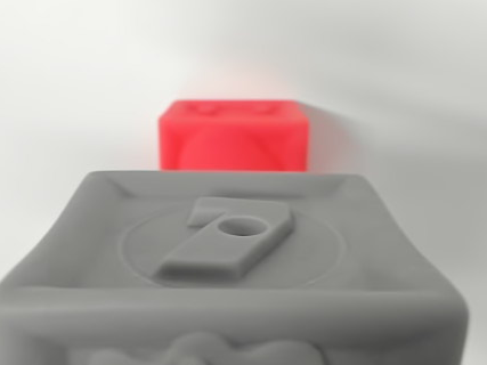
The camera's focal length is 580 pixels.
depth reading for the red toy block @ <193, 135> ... 20.3 cm.
